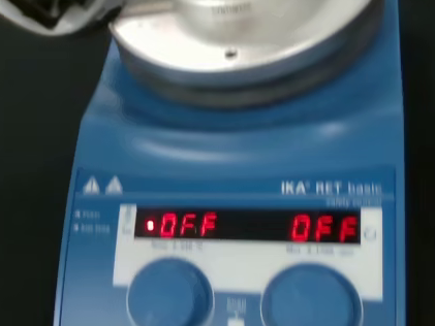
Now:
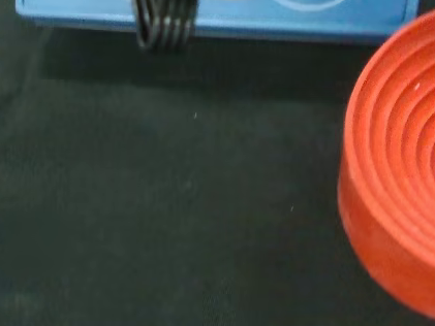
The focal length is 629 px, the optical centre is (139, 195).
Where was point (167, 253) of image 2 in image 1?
out of view
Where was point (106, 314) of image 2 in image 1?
out of view
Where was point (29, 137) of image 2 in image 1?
out of view
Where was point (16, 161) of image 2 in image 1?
out of view
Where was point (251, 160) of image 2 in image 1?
out of view
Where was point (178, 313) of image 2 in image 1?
out of view
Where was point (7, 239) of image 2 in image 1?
out of view
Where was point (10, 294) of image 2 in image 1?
out of view
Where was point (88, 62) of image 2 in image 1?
out of view
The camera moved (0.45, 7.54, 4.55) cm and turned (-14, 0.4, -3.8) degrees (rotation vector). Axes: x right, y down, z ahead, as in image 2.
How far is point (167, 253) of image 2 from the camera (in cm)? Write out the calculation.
Match in image 1: out of view, so can't triangulate
Estimated depth ~ 24.1 cm
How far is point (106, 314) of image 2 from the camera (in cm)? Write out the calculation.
Match in image 1: out of view, so can't triangulate
Estimated depth ~ 23.7 cm
